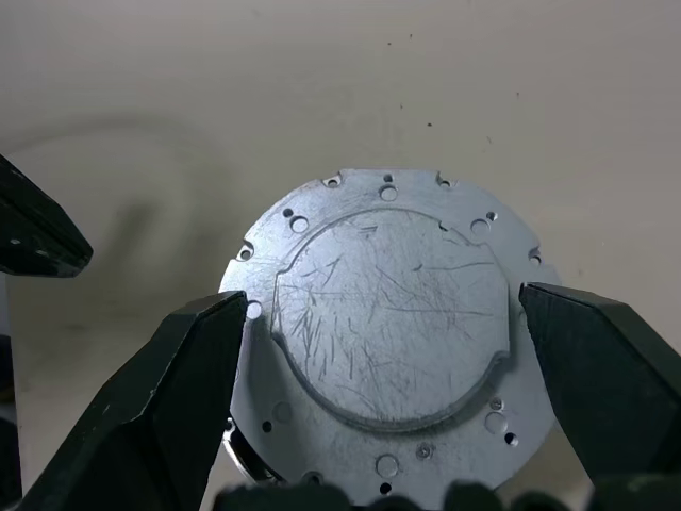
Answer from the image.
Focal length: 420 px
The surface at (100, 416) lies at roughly 5.7 centimetres from the camera.
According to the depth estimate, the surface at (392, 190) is 11.0 centimetres from the camera.
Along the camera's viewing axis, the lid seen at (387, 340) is 9.3 centimetres out.
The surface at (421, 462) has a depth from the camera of 8.5 centimetres.
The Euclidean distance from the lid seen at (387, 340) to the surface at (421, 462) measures 2.6 centimetres.
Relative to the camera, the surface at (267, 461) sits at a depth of 8.8 centimetres.
